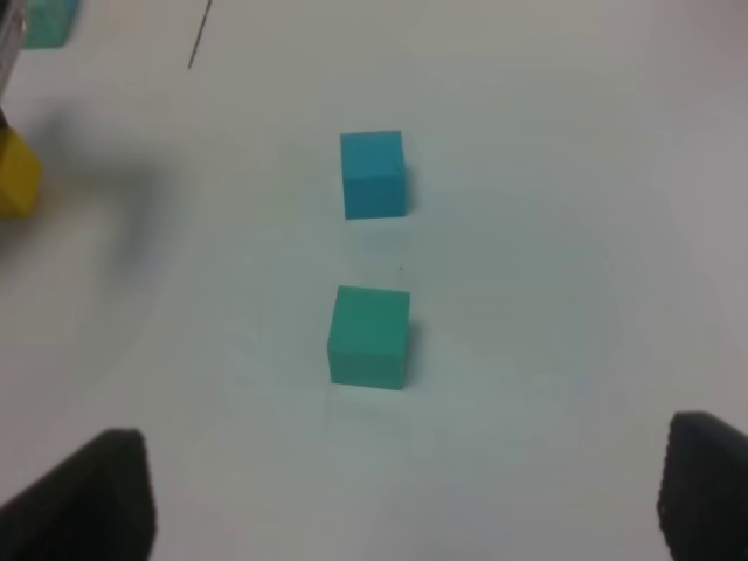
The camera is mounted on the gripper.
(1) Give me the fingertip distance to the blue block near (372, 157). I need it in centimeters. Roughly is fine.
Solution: 34
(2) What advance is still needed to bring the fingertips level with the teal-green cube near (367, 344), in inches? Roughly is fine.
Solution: 9
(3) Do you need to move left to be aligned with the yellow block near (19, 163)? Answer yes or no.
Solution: yes
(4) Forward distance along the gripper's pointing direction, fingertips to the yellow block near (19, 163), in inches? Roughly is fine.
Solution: 14
